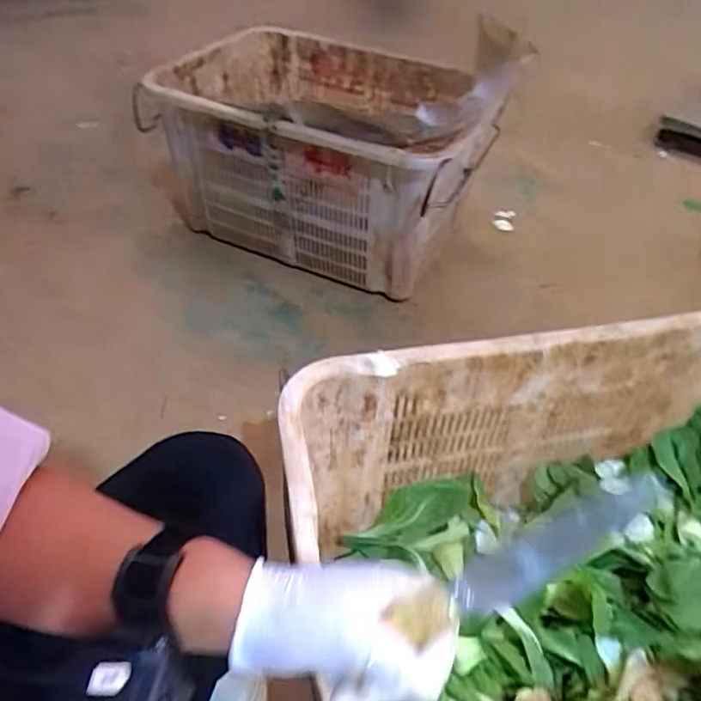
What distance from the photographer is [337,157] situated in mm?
1000

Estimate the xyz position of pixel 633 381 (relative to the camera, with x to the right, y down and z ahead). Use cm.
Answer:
(36.6, 4.1, 74.1)

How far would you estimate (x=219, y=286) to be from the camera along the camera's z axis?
127.9cm

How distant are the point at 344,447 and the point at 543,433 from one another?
0.956ft

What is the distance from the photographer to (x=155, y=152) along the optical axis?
1.29 meters

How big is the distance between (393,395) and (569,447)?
330 millimetres

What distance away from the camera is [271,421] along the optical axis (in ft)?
3.30

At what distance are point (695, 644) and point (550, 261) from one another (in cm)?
90.0

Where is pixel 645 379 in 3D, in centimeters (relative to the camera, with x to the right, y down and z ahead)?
(38.4, 3.7, 74.5)

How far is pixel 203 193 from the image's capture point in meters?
1.25

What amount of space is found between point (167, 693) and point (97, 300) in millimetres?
1033

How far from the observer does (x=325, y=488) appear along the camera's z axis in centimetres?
72.7

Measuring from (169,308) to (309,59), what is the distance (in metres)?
0.65

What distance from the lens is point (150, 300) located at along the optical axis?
1.23 m

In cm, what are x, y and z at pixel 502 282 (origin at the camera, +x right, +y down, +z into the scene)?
(36.2, -16.3, 136.6)

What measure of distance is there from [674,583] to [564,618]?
0.449ft

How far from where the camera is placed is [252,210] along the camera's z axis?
3.915 ft

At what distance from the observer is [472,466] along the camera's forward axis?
2.644 feet

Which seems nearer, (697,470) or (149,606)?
(149,606)

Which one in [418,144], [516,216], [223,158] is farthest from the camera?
[516,216]

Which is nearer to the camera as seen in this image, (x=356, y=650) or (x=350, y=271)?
(x=356, y=650)

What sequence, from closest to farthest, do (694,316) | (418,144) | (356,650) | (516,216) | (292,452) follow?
(356,650) → (292,452) → (694,316) → (418,144) → (516,216)
